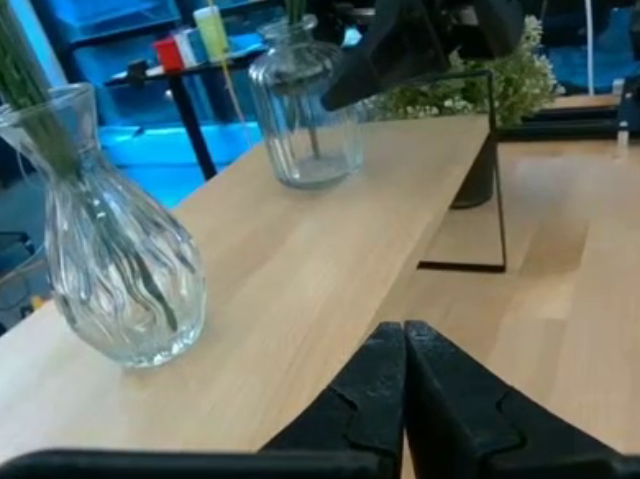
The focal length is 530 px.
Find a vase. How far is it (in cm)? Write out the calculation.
Position in the image: (125, 273)
Opposite edges: (54, 89), (160, 363)
Size in pixels = sqrt((160 - 54)^2 + (363 - 89)^2) = 294 px
Actual size ≈ 11.8 cm
Distance = focal length * actual size / size in pixels = 530 * 11.8 / 294 = 21.3 cm
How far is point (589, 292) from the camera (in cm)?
44.1
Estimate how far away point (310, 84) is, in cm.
31.5
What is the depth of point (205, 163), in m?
3.37
